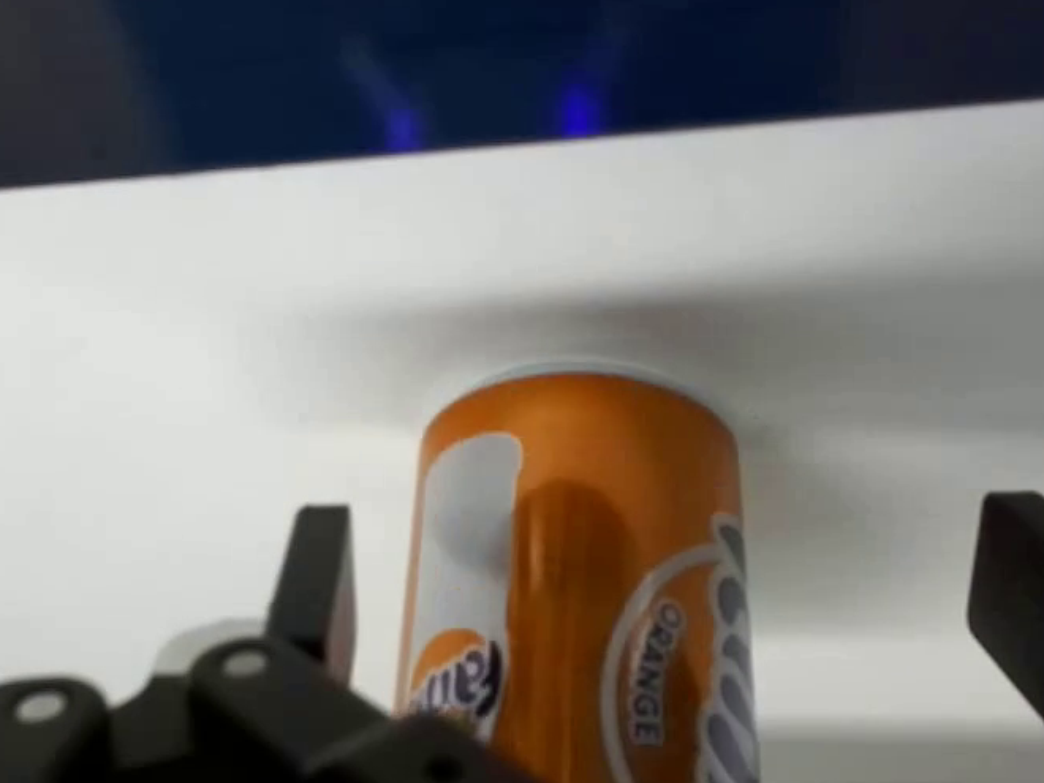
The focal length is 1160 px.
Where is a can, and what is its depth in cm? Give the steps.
Pixel: (571, 552)
Endpoints: (406, 602), (745, 583)
Size in the image = √((745 − 406)² + (602 − 583)²) = 340 px
True size ≈ 5.4 cm
Distance from the camera = focal length × true size / size in the image = 1160 × 5.4 / 340 = 18.4 cm
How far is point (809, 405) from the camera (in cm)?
19.8
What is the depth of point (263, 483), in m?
0.238
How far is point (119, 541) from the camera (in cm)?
26.9
